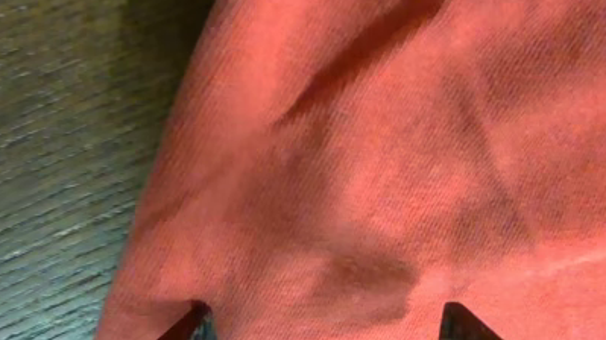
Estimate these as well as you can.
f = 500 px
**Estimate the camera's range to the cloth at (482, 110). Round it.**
9 centimetres

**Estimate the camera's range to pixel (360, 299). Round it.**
10 centimetres

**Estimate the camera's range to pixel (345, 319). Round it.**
10 centimetres

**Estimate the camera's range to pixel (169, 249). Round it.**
9 centimetres

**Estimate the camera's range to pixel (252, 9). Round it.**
8 centimetres

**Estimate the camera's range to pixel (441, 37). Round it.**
9 centimetres

